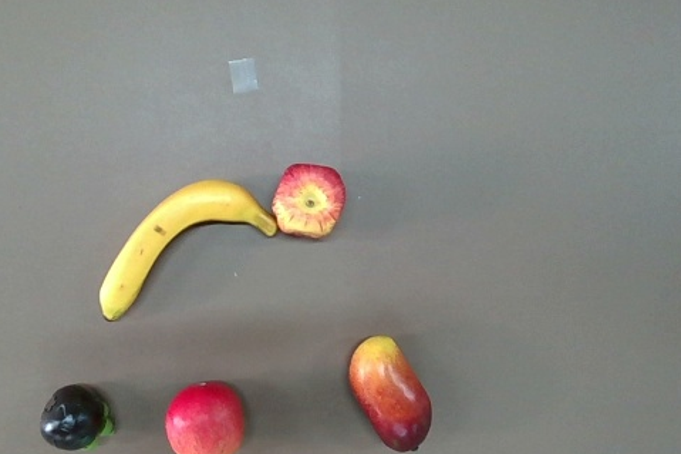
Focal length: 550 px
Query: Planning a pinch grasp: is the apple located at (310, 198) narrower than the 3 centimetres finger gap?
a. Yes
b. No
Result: b
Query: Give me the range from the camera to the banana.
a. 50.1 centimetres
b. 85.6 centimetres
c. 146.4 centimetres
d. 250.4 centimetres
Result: a
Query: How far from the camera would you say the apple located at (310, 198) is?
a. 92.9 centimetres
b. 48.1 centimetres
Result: b
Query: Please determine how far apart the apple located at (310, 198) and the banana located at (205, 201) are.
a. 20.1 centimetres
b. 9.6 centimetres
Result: b
